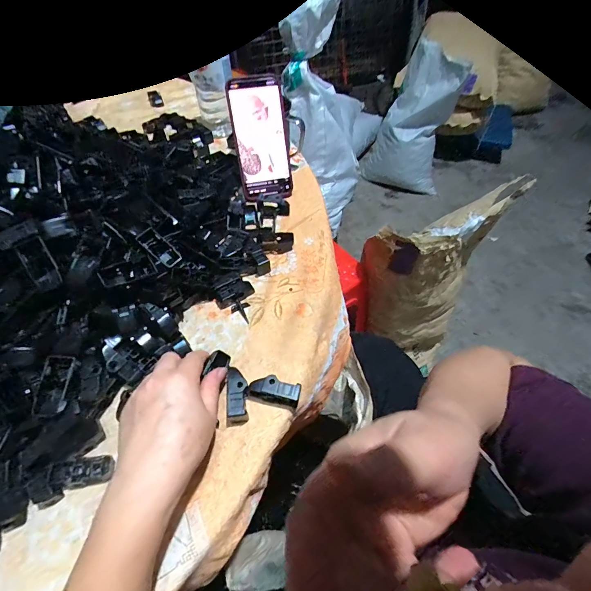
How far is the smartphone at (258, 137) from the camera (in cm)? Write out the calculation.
Opposite edges: (251, 77), (272, 195)
True size parallel to the image plane ≈ 17.2 cm
Size in pixels = √((272 − 251)² + (195 − 77)²) = 120 px
Focal length ≈ 330 px
Depth = focal length × true size / size in pixels = 330 × 17.2 / 120 = 47.3 cm
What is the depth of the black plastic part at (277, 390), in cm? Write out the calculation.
Opposite edges: (248, 384), (299, 399)
True size parallel to the image plane ≈ 5.1 cm
Size in pixels = √((299 − 248)² + (399 − 384)²) = 53 px
Depth = focal length × true size / size in pixels = 330 × 5.1 / 53 = 31.8 cm
